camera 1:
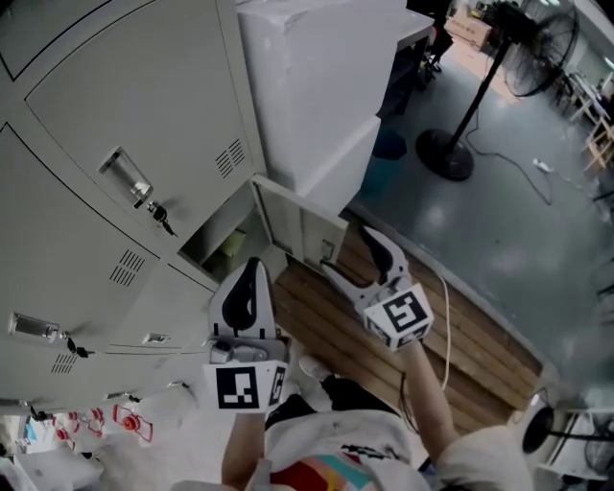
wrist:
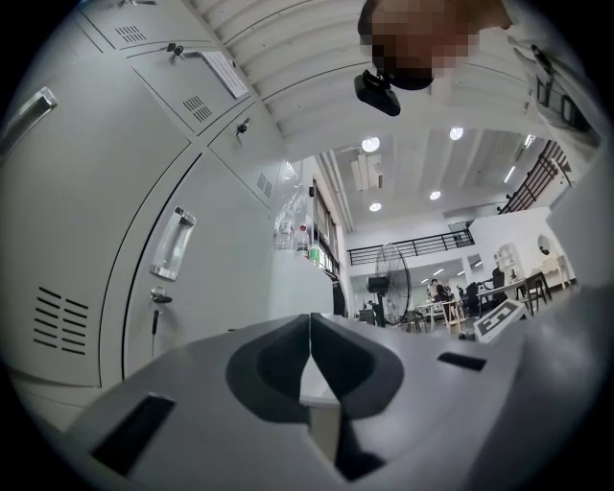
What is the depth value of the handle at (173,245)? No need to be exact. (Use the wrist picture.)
6 inches
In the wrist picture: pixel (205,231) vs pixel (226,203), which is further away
pixel (226,203)
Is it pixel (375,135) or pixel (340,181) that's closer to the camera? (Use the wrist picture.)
pixel (375,135)
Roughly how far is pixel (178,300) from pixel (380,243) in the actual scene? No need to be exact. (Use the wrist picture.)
283 inches
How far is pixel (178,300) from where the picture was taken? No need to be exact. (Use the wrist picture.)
6 inches
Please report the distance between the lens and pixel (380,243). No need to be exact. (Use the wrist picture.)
251 inches
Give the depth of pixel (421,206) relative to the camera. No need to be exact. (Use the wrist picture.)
213 inches
